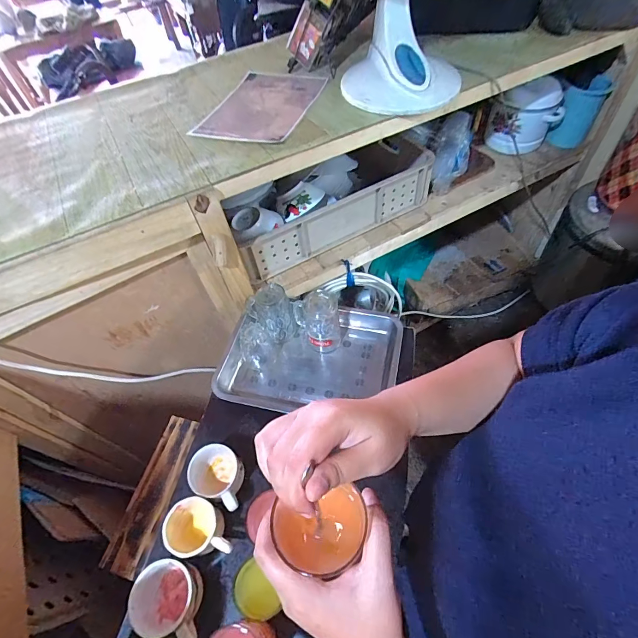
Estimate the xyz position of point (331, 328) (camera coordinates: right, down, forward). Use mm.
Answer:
(25, 20, 717)

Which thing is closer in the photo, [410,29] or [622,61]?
[410,29]

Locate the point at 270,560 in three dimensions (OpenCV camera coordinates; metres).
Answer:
(-0.035, 0.174, 0.262)

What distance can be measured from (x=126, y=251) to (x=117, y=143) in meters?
0.263

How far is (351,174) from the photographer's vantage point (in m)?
1.139

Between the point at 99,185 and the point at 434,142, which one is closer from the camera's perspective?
the point at 99,185

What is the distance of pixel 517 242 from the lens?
1.586 meters

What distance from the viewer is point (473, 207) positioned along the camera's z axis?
110.5 centimetres

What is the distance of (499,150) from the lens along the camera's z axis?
1166mm

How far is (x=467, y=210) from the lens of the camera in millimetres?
1099

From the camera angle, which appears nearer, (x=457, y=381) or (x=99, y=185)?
(x=457, y=381)

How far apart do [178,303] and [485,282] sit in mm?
1228

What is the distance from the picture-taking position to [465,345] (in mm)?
1610

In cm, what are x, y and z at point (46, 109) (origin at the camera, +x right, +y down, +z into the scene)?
(-65.5, -50.4, 87.5)

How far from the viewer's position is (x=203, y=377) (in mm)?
1011

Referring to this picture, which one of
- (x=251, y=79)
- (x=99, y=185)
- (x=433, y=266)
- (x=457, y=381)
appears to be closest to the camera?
(x=457, y=381)

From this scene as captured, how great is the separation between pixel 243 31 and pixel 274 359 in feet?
7.817

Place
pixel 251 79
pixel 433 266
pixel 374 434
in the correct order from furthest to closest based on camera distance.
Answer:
pixel 433 266 > pixel 251 79 > pixel 374 434

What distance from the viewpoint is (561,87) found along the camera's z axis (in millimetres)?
1056

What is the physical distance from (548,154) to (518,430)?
1250 millimetres

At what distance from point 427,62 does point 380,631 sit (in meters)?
0.894

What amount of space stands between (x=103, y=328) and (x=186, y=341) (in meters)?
0.191

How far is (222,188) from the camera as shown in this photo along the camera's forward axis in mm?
659
